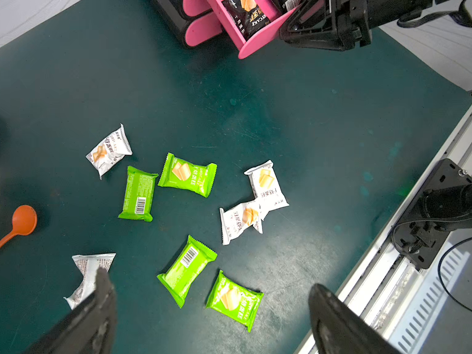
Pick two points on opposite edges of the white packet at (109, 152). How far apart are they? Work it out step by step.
Real size ≈ 6.5 cm
Edge pixels: (94, 165), (126, 138)
Size in pixels = √((126 - 94)² + (165 - 138)²) = 42 px
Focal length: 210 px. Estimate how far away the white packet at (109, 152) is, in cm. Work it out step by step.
Depth = focal length · real size / size in pixels = 210 · 6.5 / 42 = 32.5 cm
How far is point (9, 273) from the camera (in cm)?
30.5
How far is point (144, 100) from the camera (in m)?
0.39
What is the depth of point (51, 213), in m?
0.33
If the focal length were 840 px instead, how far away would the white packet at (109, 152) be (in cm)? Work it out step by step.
Depth = focal length · real size / size in pixels = 840 · 6.5 / 42 = 130.0 cm
